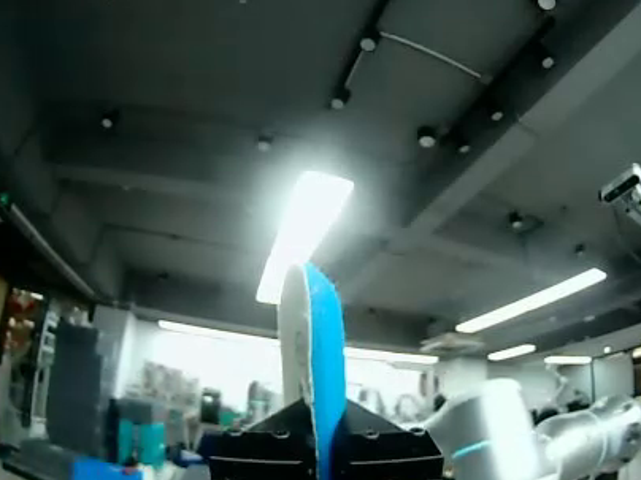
[request] Does the surface at <464, 338> appear closer to the camera than the surface at <459, 406> in this picture? Yes or no?
[reply] no
[request] Does the surface at <383, 445> appear closer to the camera than the surface at <467, 165> in this picture? Yes or no?
[reply] yes
[request] Does the surface at <165, 265> appear closer to the camera than the surface at <533, 95> in this picture? Yes or no?
[reply] no
[request] What's the depth of the surface at <84, 406> in this frame?
[reply] around 1.3 m
[request] How far is the surface at <464, 338> located from the surface at <165, 265>?
[reply] around 4.4 m
[request] How far off is the surface at <459, 406> from the surface at <84, 406>?
[reply] around 1.8 m
